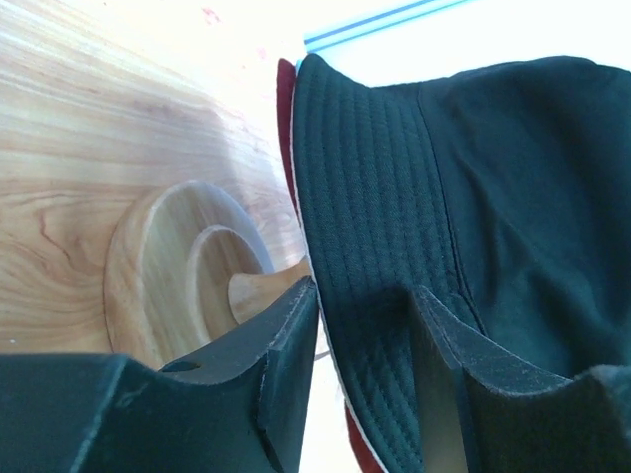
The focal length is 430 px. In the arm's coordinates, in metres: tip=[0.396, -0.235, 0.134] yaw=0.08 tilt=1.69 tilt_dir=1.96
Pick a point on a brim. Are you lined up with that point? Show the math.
Brim: pixel (374, 220)
Where the gripper would land if lowered straight down: (363, 290)
Gap right in the picture ≈ -0.016 m, ignoring height (the point only appears right of the landing spot because of the viewpoint)
Gap up in the picture ≈ 0.017 m
Picture right, in the arm's axes = (cos(yaw), sin(yaw)) = (cos(0.08), sin(0.08)) = (0.997, 0.080)
Picture up, in the arm's axes = (-sin(yaw), cos(yaw)) = (-0.080, 0.997)
Move = gap right × picture right + gap up × picture up = -0.016 × (0.997, 0.080) + 0.017 × (-0.080, 0.997) = (-0.017, 0.016) m
New position = tip + move = (0.396, -0.235) + (-0.017, 0.016) = (0.379, -0.219) m
Distance to move = √((-0.017)² + 0.016²) = 0.023 m
Lined up (within 0.02 m)? 0.023 ≥ 0.02, so no
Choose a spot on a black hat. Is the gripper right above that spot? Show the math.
Black hat: pixel (500, 190)
Where the gripper would land if lowered straight down: (363, 290)
Gap right in the picture ≈ 0.003 m
Gap up in the picture ≈ 0.046 m
Picture right, in the arm's axes = (cos(yaw), sin(yaw)) = (cos(0.08), sin(0.08)) = (0.997, 0.080)
Picture up, in the arm's axes = (-sin(yaw), cos(yaw)) = (-0.080, 0.997)
Move = gap right × picture right + gap up × picture up = 0.003 × (0.997, 0.080) + 0.046 × (-0.080, 0.997) = (-0.001, 0.046) m
New position = tip + move = (0.396, -0.235) + (-0.001, 0.046) = (0.395, -0.189) m
Distance to move = √((-0.001)² + 0.046²) = 0.046 m
Lined up (within 0.02 m)? 0.046 ≥ 0.02, so no
